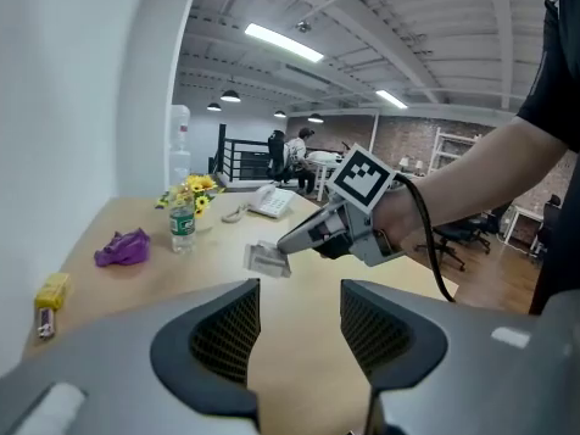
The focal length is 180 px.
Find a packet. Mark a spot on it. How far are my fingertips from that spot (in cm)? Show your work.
Where the fingertips would meet: at (309, 280), depth: about 11.0 cm
Packet: at (268, 260), depth: about 26.1 cm
Forward = object depth - fingertip depth = 26.1 - 11.0 = 15.1 cm
Right of the fingertips: about -4.9 cm
Down from the fingertips: about 4.1 cm
Distance = sqrt(forward^2 + right^2 + down^2) = sqrt(15.1^2 + (-4.9)^2 + 4.1^2) = 16.4 cm
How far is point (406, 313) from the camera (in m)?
0.066
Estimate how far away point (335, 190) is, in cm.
22.0
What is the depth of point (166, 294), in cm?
30.9
